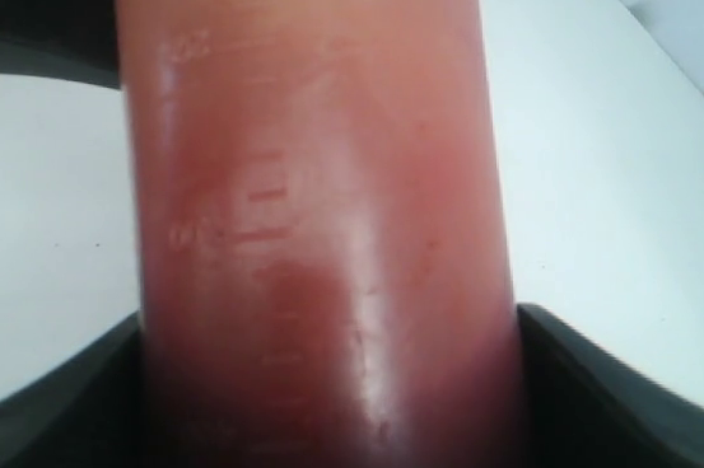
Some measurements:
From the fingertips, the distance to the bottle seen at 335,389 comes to 37 mm.
